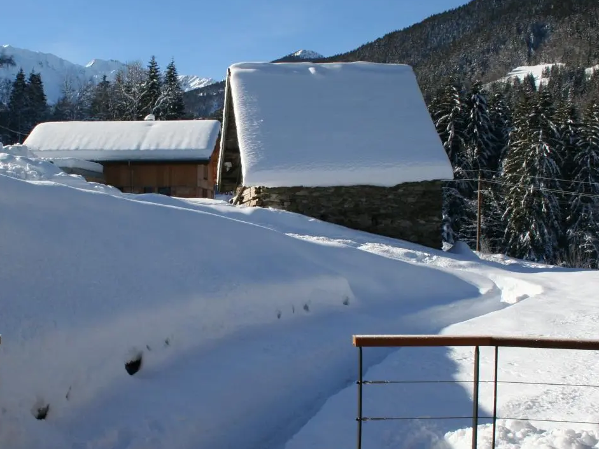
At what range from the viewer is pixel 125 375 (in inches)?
206

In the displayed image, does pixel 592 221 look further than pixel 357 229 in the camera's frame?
Yes

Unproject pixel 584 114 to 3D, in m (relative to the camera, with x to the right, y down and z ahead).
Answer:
(15.75, -6.13, 38.12)

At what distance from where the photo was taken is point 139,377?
5333 mm

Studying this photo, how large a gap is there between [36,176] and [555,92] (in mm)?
77141

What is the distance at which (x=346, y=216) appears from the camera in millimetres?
15780

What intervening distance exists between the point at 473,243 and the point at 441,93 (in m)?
11.2

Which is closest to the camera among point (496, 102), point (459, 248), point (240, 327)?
point (240, 327)

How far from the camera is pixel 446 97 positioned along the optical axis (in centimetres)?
4062

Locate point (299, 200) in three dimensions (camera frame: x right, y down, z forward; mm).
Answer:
(-24, -589, 15632)

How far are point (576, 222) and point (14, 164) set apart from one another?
32362 mm

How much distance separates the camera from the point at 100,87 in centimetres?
6576

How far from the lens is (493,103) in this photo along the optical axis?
143ft

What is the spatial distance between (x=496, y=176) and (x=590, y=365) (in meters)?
35.7

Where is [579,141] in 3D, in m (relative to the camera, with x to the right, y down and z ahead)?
(15.44, -4.59, 37.97)

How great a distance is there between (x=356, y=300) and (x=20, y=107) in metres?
58.4

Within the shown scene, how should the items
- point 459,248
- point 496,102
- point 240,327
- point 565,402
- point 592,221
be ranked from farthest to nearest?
1. point 496,102
2. point 592,221
3. point 459,248
4. point 240,327
5. point 565,402

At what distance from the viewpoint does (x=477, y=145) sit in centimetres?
4038

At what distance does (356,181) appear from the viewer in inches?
615

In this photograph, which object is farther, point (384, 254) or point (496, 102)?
point (496, 102)

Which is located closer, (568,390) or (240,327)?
(568,390)

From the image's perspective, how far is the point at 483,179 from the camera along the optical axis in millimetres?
39347

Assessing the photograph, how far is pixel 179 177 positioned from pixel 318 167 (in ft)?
38.9
